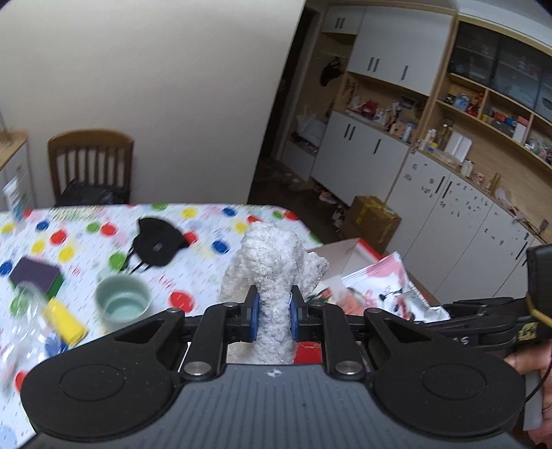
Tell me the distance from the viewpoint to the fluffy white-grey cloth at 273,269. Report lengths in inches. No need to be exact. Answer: Maybe 5 inches.
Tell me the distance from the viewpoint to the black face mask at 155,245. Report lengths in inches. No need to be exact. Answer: Maybe 19 inches.
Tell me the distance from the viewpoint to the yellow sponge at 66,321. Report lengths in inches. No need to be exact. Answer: Maybe 11 inches.
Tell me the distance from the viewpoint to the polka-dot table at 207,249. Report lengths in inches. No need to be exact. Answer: Maybe 21 inches.
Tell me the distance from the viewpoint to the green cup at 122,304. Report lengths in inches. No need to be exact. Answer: Maybe 14 inches.
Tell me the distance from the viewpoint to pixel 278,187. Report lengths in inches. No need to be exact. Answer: Maybe 109 inches.
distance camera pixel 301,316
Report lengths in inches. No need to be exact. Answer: About 4 inches from the camera.
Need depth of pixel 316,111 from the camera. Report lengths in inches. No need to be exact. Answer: 114 inches, roughly.
